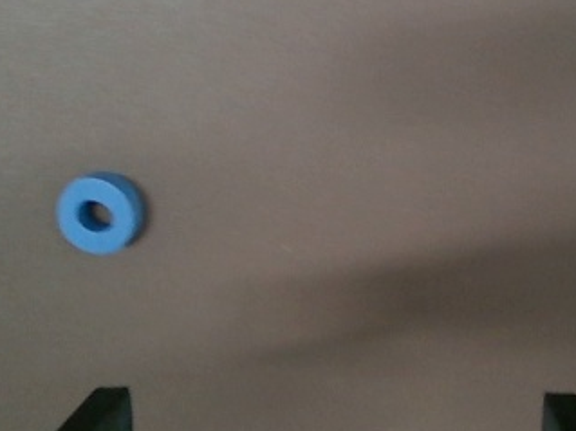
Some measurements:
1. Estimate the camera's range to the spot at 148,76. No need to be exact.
approx. 9 in
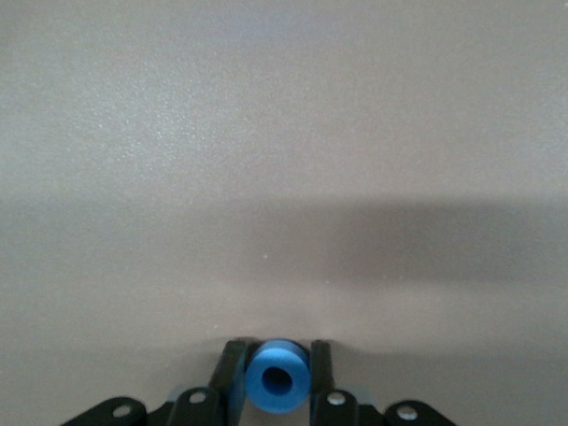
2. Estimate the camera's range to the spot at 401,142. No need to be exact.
approx. 6 in
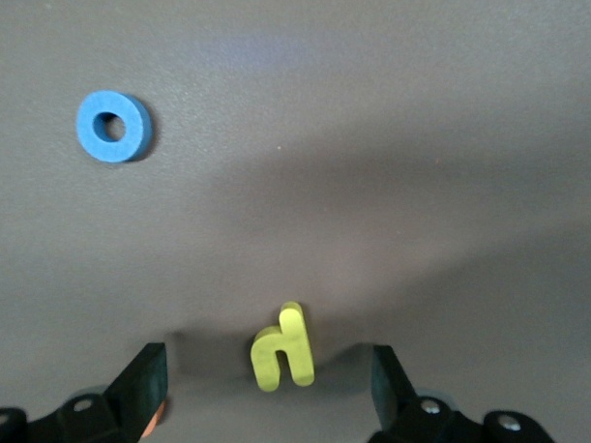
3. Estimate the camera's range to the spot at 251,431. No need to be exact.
approx. 6 in
